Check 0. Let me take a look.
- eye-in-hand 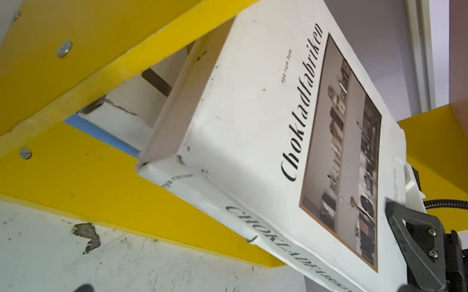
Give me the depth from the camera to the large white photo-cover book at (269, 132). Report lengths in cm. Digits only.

14.5

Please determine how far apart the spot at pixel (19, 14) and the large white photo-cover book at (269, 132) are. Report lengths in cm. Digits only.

29.7

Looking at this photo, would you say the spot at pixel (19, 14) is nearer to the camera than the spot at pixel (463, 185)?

yes

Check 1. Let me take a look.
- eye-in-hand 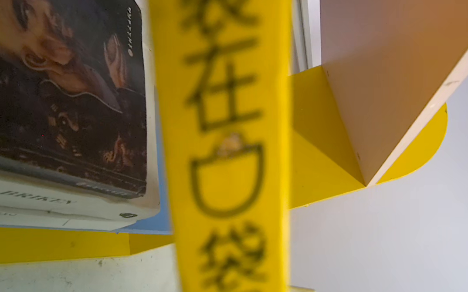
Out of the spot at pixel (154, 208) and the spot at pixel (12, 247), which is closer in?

spot at pixel (154, 208)

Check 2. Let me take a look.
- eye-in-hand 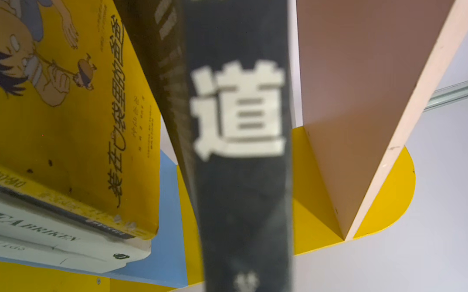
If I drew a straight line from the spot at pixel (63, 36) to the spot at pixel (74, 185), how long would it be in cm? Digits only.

7.3

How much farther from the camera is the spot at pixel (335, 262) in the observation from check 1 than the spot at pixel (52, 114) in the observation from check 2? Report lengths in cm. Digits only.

49.8

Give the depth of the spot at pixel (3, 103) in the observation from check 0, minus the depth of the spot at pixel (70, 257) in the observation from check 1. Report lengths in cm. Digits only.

-18.9

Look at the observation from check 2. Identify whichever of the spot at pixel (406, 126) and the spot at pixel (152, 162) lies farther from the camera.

spot at pixel (152, 162)

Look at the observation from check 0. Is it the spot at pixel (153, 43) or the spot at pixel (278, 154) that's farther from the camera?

spot at pixel (278, 154)

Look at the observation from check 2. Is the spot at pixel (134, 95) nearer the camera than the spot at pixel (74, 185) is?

no

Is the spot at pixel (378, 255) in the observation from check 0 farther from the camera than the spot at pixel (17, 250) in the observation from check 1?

no

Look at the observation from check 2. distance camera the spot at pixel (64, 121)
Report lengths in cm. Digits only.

14.7

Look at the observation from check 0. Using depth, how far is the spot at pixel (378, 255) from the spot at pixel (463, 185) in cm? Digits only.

34.3

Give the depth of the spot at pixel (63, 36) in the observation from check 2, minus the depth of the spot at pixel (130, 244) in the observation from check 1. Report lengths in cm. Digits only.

-34.4

